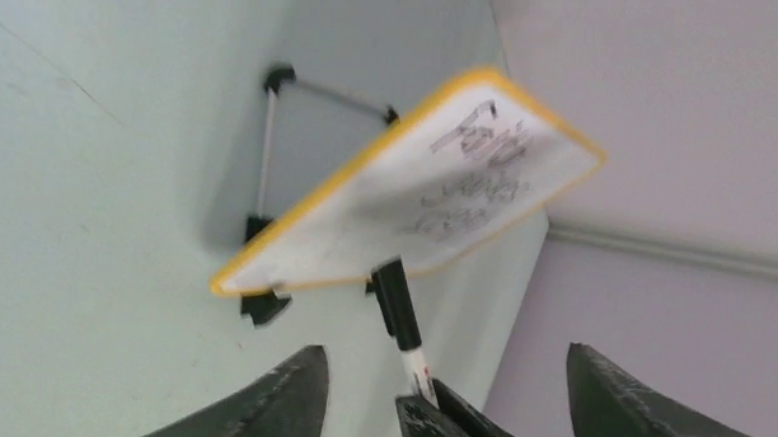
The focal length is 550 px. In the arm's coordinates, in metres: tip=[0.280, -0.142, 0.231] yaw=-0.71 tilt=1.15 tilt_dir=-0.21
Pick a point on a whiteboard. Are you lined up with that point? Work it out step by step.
Whiteboard: at (483, 155)
Going straight down, the gripper lands at: (3, 243)
Error right in the picture ≈ 0.187 m
Error up in the picture ≈ 0.020 m
Picture right, in the arm's axes = (cos(yaw), sin(yaw)) = (cos(-0.71), sin(-0.71)) = (0.758, -0.652)
Picture up, in the arm's axes = (-sin(yaw), cos(yaw)) = (0.652, 0.758)
Move = error right × picture right + error up × picture up = 0.187 × (0.758, -0.652) + 0.020 × (0.652, 0.758) = (0.155, -0.107) m
Goal = tip + move = (0.280, -0.142) + (0.155, -0.107) = (0.435, -0.249) m
Distance to move = √(0.155² + (-0.107)²) = 0.188 m
Lined up (within 0.02 m)? 0.188 ≥ 0.02, so no
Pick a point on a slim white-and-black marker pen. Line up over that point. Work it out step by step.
Slim white-and-black marker pen: at (389, 276)
Going straight down, the gripper lands at: (3, 243)
Error right in the picture ≈ 0.073 m
Error up in the picture ≈ -0.014 m
Picture right, in the arm's axes = (cos(yaw), sin(yaw)) = (cos(-0.71), sin(-0.71)) = (0.758, -0.652)
Picture up, in the arm's axes = (-sin(yaw), cos(yaw)) = (0.652, 0.758)
Move = error right × picture right + error up × picture up = 0.073 × (0.758, -0.652) + (-0.014) × (0.652, 0.758) = (0.046, -0.058) m
Goal = tip + move = (0.280, -0.142) + (0.046, -0.058) = (0.326, -0.200) m
Distance to move = √(0.046² + (-0.058)²) = 0.074 m
Lined up to begin with (within 0.02 m)? 0.074 ≥ 0.02, so no
